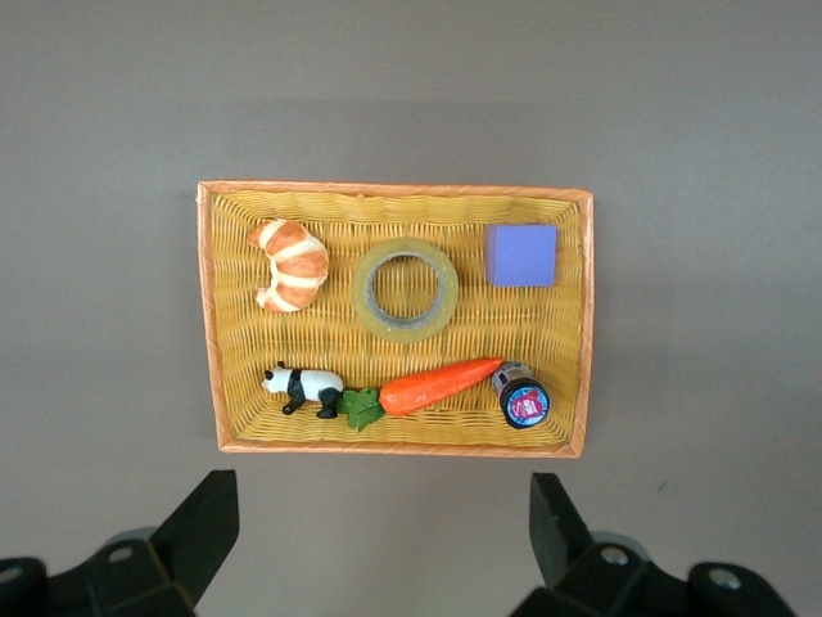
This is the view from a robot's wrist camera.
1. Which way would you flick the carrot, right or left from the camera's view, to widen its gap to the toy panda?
right
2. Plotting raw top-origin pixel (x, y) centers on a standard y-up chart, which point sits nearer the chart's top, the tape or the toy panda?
the toy panda
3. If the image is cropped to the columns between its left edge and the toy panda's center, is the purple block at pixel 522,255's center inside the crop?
no
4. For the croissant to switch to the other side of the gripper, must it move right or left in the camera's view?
right
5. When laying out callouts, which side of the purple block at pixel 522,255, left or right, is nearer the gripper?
left
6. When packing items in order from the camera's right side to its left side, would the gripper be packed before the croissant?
yes
